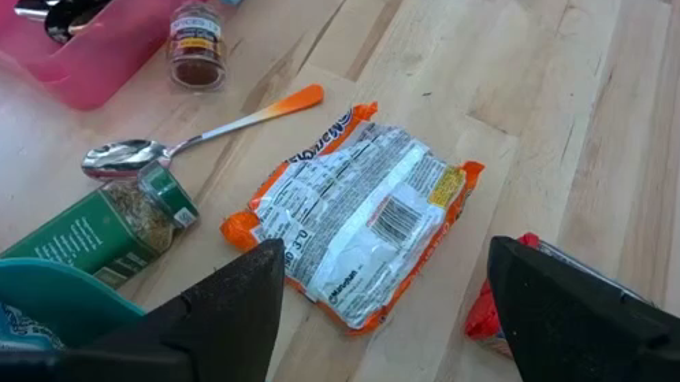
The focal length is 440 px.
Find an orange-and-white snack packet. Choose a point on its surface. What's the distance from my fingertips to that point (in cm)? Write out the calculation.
Where the fingertips would meet: pixel (389, 255), depth ~ 11.0 cm
Orange-and-white snack packet: pixel (361, 200), depth ~ 26.5 cm
Forward = object depth - fingertip depth = 26.5 - 11.0 = 15.5 cm
Right of the fingertips ~ -0.2 cm
Down from the fingertips ~ -0.6 cm
Distance = sqrt(forward**2 + right**2 + down**2) = sqrt(15.5**2 + (-0.2)**2 + (-0.6)**2) = 15.5 cm
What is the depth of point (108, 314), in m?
0.20
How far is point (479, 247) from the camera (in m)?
0.30
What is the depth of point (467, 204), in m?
0.31
